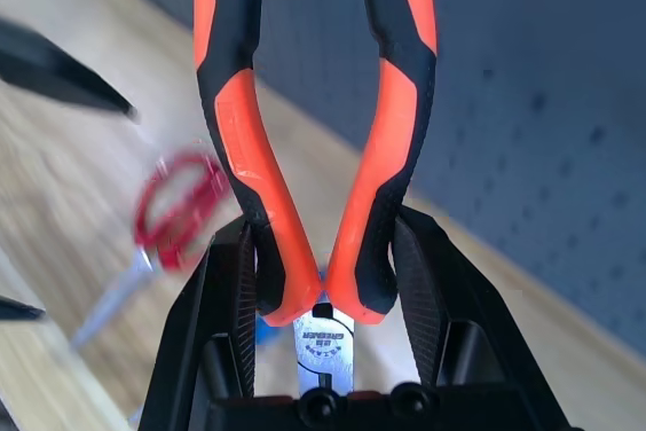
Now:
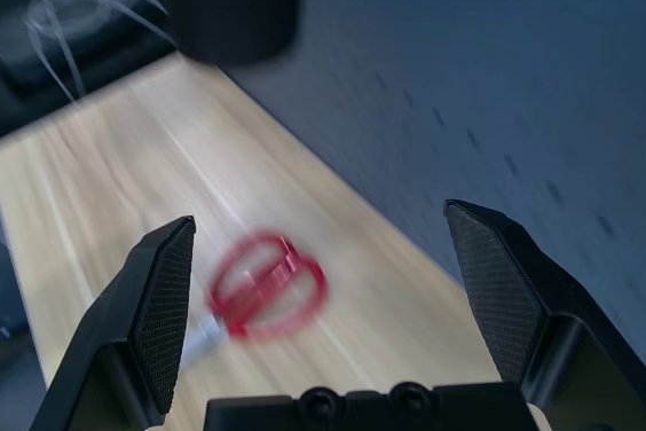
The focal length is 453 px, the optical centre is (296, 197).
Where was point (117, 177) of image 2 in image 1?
[4, 114]
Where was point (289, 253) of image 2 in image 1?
[216, 172]
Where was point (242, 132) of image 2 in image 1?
[140, 41]
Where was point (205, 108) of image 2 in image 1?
[93, 17]
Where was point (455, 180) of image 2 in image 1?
hidden
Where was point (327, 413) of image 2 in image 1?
on the gripper
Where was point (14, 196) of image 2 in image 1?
out of view
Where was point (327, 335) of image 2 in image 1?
hidden
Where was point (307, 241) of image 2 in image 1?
hidden
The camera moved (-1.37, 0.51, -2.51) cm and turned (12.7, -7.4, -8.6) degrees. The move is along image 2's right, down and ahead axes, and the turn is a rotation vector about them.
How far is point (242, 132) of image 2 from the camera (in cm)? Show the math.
Match in image 1: (140, 41)
Lens distortion: small
Corrected for the turn = (140, 41) rotated by (-12.7, 7.4, 8.6) degrees = (225, 135)
Shift in x = 225 - 242 = -17 px
Pixels from centre = 225 - 296 = -71 px
Depth = (focal length · move right - pixels from centre · move ahead) / shift = (453 · (-1.37) - (-71) · (-2.51)) / (-17) = (-620.61 - 178.21) / (-17) = -798.82 / (-17) = 47.0 cm
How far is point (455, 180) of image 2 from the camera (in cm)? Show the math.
Match in image 1: hidden, so can't triangulate
Depth ≈ 30.3 cm
